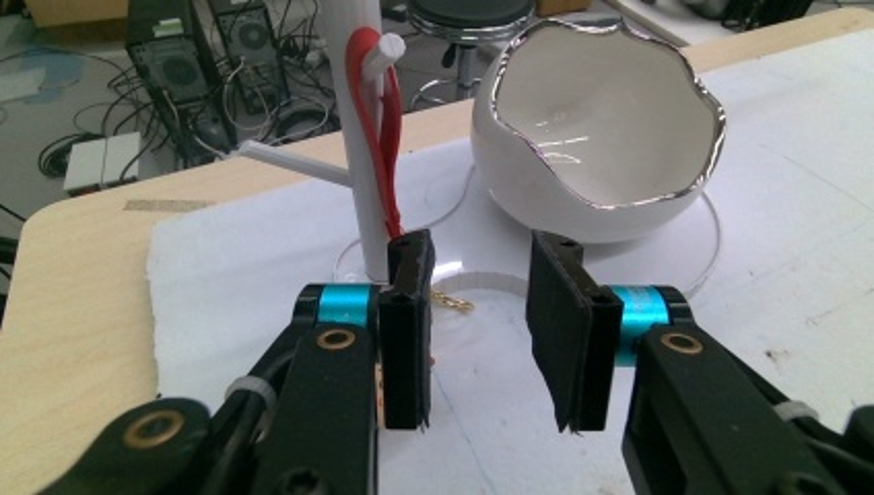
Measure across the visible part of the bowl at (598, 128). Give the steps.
True size: about 12.7 cm
Opposite edges: (482, 80), (702, 185)
Size in pixels = sqrt((702 - 482)^2 + (185 - 80)^2) = 244 px
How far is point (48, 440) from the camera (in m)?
0.223
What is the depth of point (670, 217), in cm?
23.5
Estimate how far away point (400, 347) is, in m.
0.078
